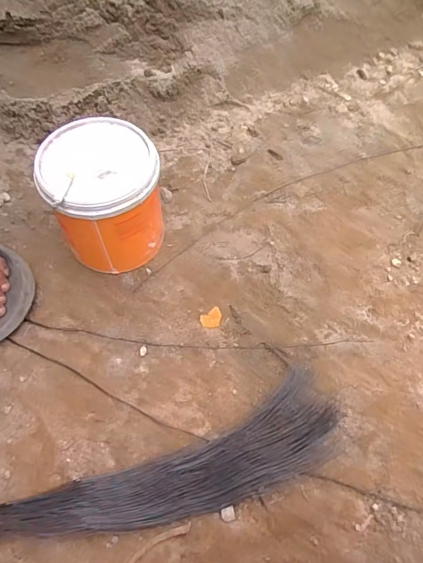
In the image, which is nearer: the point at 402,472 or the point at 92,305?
the point at 402,472

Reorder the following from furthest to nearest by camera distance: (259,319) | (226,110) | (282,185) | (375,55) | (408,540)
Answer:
(375,55)
(226,110)
(282,185)
(259,319)
(408,540)

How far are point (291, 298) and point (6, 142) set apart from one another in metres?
0.613

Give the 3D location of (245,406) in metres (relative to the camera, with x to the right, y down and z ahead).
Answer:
(0.045, 0.165, 0.562)

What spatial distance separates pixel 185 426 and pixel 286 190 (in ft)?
1.454

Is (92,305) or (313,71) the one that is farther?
(313,71)

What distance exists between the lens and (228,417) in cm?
55.4

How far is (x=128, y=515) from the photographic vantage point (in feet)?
1.571

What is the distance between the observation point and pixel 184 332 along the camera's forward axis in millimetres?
618

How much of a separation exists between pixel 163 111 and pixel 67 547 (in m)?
0.729

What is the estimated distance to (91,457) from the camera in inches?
20.63

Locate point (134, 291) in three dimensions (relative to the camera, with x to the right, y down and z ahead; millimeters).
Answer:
(-118, 15, 654)

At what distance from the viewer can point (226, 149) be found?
81.7cm

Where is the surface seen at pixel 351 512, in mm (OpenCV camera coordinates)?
(162, 268, 495)

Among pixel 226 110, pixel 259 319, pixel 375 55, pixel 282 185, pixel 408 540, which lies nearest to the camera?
pixel 408 540

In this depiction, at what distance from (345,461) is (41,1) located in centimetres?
98.2

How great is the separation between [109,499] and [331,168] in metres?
0.646

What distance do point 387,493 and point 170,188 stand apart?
0.568 metres

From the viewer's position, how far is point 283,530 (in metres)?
0.486

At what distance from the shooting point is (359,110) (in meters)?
0.881

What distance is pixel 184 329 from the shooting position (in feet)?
2.036

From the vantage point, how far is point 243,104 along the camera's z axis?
0.874m

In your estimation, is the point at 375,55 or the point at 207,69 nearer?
the point at 207,69
